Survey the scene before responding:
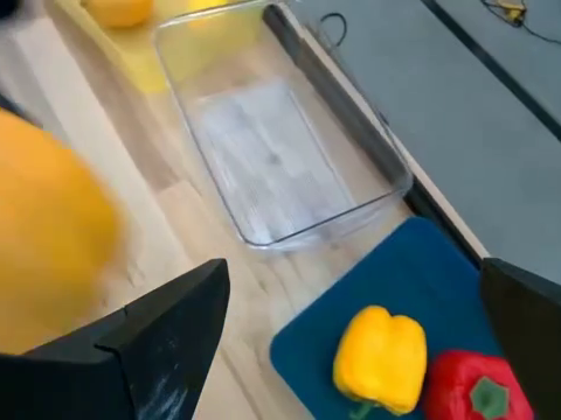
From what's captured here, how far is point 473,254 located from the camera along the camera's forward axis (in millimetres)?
381

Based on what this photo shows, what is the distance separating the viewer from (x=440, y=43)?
1.686 m

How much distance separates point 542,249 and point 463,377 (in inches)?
52.22

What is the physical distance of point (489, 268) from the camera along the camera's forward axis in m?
0.095

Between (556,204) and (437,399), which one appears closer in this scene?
(437,399)

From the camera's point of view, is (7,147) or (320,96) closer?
(7,147)

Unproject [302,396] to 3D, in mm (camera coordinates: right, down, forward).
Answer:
(19, 162, 326)

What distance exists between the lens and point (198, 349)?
87 millimetres

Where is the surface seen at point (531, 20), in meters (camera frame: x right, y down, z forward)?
(1.270, -0.966, 1.783)

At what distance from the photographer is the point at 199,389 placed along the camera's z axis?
8.9cm

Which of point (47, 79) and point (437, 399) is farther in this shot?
point (47, 79)

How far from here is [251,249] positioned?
0.381 metres

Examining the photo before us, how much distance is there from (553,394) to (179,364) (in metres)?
0.077

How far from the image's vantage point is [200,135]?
0.428 meters

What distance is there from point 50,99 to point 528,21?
7.161 feet

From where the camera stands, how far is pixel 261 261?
0.376m

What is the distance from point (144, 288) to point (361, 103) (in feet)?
1.014

